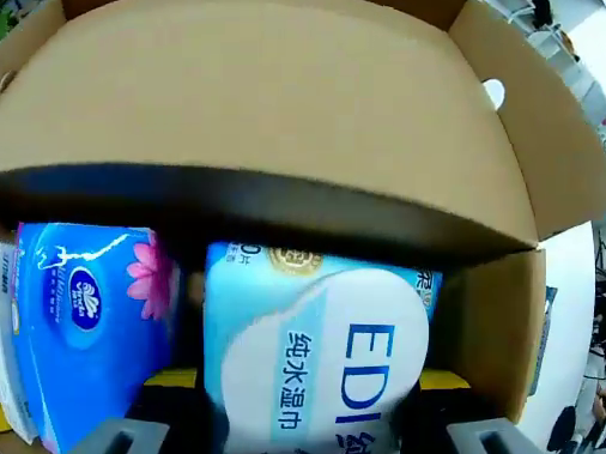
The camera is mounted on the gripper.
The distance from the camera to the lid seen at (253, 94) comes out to 5.5 centimetres.
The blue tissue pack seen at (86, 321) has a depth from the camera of 5.8 centimetres.
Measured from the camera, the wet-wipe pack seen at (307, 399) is 6.5 centimetres away.
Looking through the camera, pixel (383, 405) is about 7.0 centimetres away.
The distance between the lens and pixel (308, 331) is 6.9 centimetres.
